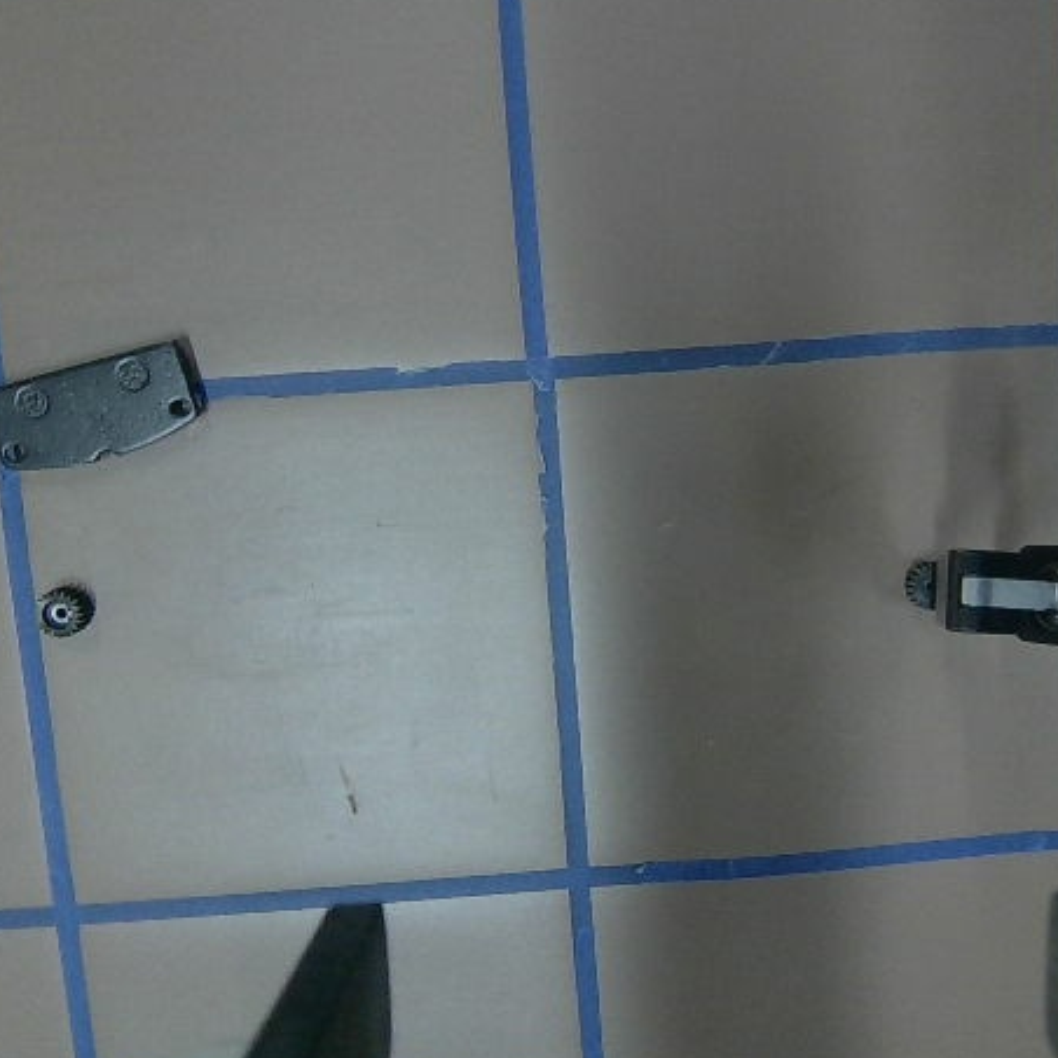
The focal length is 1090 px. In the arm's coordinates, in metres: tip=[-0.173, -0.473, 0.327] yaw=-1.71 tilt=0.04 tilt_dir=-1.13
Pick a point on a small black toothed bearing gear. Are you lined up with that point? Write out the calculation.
Small black toothed bearing gear: at (66, 609)
Spot straight below the gripper: (635, 590)
Offset right in the image ≈ -0.252 m
Offset up in the image ≈ -0.002 m
Image right, in the arm's axes = (cos(yaw), sin(yaw)) = (cos(-1.71), sin(-1.71)) = (-0.139, -0.990)
Image up, in the arm's axes = (-sin(yaw), cos(yaw)) = (0.990, -0.139)
Move = offset right × image right + offset up × image up = -0.252 × (-0.139, -0.990) + (-0.002) × (0.990, -0.139) = (0.033, 0.250) m
Target = tip + move = (-0.173, -0.473) + (0.033, 0.250) = (-0.140, -0.223) m
Distance to move = √(0.033² + 0.250²) = 0.252 m
Lined up (within 0.02 m)? 0.252 ≥ 0.02, so no
